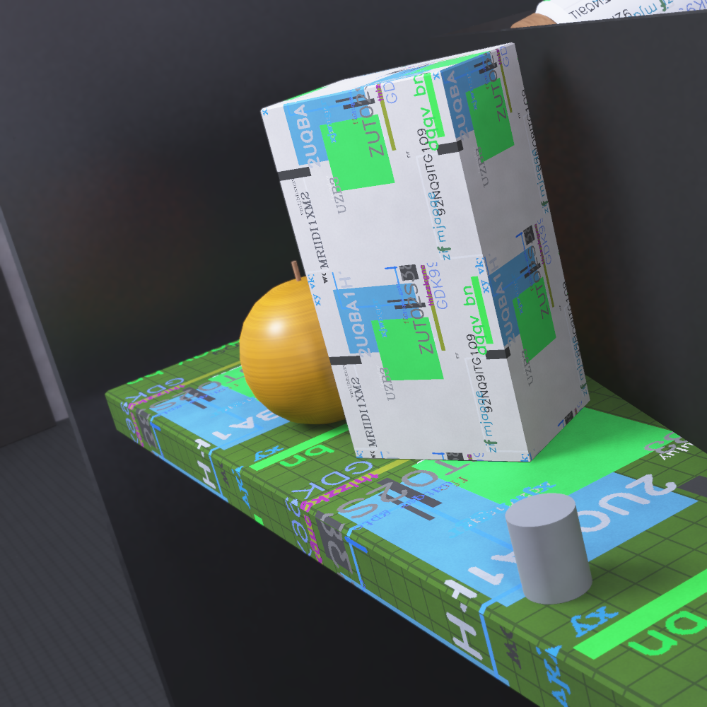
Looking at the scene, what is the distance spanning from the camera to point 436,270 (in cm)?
48.2

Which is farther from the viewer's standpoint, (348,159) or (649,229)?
(348,159)

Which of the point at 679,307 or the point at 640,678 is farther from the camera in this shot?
the point at 679,307

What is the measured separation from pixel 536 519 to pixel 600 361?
0.186 metres

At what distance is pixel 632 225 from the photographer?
0.463 metres

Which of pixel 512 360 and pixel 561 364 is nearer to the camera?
pixel 512 360

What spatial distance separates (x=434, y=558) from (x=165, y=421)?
0.286 metres

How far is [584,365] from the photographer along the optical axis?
22.62 inches

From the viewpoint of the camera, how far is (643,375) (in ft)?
1.641

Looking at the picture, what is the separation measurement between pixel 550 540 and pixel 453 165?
0.525ft

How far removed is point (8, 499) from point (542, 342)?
282.2cm

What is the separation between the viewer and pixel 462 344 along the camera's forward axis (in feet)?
1.606

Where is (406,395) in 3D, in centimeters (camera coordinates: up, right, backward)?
(-1.9, 2.3, -51.7)

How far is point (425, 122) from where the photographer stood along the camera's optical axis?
1.505 ft

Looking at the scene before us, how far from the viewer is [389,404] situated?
52.4 centimetres

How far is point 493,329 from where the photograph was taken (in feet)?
1.567

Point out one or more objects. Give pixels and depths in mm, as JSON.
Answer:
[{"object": "box", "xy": [433, 259], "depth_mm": 481}]

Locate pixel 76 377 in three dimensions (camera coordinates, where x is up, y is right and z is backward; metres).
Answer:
(-0.017, -0.202, -0.848)
